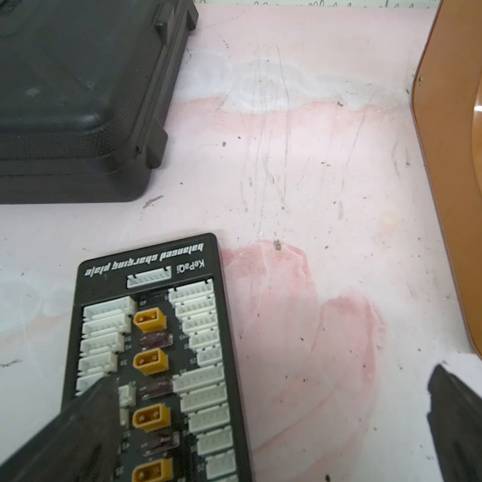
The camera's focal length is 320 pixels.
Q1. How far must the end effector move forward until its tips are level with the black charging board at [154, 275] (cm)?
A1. 6.0 cm

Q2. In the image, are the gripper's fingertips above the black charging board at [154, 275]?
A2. No

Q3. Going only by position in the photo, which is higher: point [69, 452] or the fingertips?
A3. The fingertips

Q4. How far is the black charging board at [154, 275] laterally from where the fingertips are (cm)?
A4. Left: 5.7 cm

